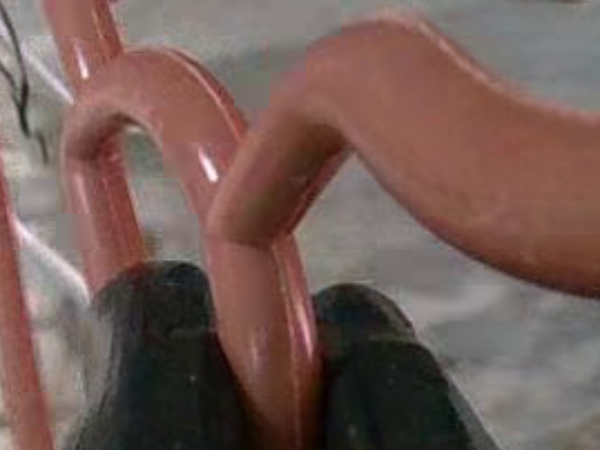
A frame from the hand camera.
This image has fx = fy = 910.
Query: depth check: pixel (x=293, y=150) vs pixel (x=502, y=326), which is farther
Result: Pixel (x=502, y=326) is further.
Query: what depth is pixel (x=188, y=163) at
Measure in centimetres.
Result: Close to 7.3 cm.
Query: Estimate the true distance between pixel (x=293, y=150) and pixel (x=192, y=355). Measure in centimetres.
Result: Roughly 1.9 cm in a straight line.
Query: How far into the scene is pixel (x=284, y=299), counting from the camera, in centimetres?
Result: Estimated at 7.2 cm.
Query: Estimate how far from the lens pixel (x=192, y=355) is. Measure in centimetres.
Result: It's about 7.1 cm away.
